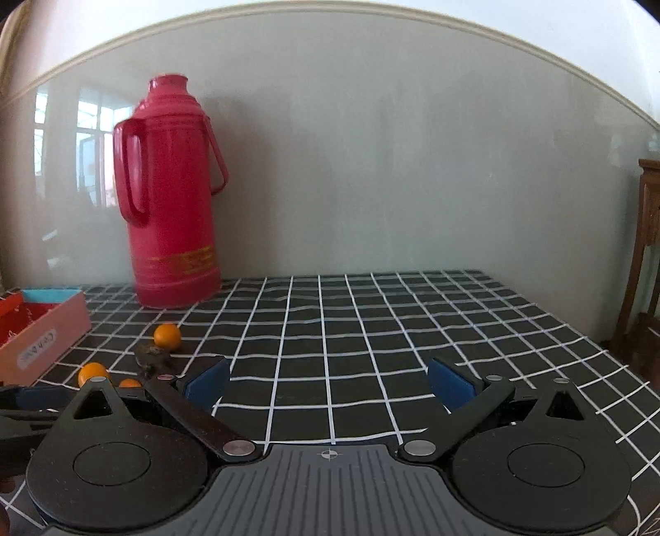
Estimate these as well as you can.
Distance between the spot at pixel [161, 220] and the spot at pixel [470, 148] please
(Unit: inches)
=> Around 22.5in
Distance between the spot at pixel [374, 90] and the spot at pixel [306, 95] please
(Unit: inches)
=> Around 5.0in
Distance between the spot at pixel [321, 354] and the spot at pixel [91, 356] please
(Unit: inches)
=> Around 11.1in
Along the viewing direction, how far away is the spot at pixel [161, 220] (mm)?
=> Around 390mm
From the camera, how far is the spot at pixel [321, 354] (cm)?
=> Around 31.6cm
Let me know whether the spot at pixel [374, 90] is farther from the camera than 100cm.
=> Nope
